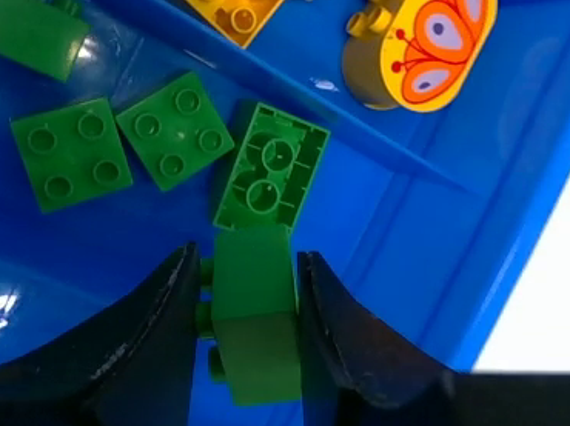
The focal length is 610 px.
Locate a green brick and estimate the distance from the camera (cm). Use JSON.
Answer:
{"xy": [253, 323], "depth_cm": 13.0}

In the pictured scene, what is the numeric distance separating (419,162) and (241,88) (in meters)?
0.071

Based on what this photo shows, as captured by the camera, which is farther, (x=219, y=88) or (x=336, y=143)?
(x=336, y=143)

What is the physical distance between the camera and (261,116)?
0.219m

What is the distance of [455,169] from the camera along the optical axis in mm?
236

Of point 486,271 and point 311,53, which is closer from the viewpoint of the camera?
point 486,271

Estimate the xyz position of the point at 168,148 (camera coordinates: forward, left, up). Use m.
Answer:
(0.208, 0.040, 0.023)

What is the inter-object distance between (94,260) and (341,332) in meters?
0.137

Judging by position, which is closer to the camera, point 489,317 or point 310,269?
point 310,269

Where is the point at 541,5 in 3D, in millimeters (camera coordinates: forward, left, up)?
(231, -99, 81)

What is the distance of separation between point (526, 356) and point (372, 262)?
138 mm

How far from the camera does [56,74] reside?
17.7 centimetres

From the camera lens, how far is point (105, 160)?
0.643ft

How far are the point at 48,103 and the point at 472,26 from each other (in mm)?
159

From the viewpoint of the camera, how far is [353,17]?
0.779ft

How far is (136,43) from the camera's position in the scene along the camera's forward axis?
210 millimetres

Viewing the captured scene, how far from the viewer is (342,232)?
265 mm

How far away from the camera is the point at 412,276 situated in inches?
9.17
